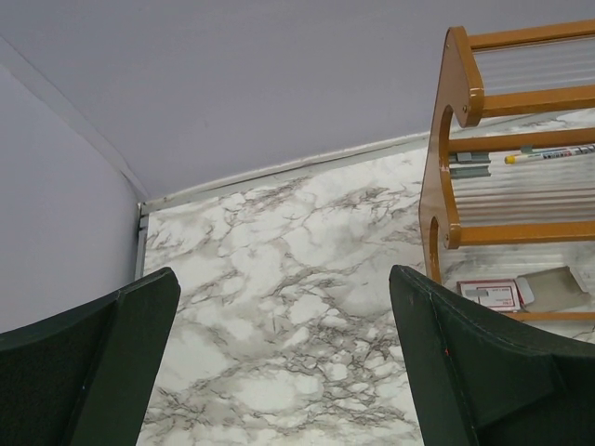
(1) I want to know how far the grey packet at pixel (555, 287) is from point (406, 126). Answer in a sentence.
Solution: The distance is about 35.4 cm.
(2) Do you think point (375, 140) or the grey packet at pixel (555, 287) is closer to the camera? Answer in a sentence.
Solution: The grey packet at pixel (555, 287) is nearer.
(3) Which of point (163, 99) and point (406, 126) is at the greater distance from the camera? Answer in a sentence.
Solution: I'd go with point (406, 126).
